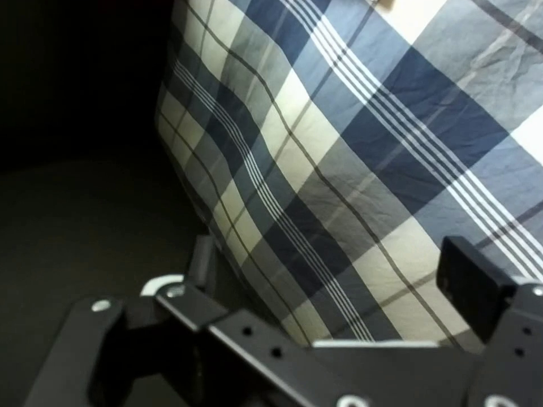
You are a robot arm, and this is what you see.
Prompt: How far back from the lens is the spot at pixel (167, 44)?
Response: 98.6 centimetres

Prompt: How far back from the lens is the bed at (333, 186)?
Response: 67.4 centimetres

Prompt: How far back from the lens is the spot at pixel (240, 281)?
Response: 100.9 centimetres

Prompt: How far back from the lens is the spot at pixel (393, 75)?
Response: 54.1 centimetres

Prompt: How far back from the lens is the spot at pixel (531, 250)?
Response: 47.9 centimetres

Prompt: How far back from the lens is the spot at pixel (93, 168)?
Response: 118.0 centimetres

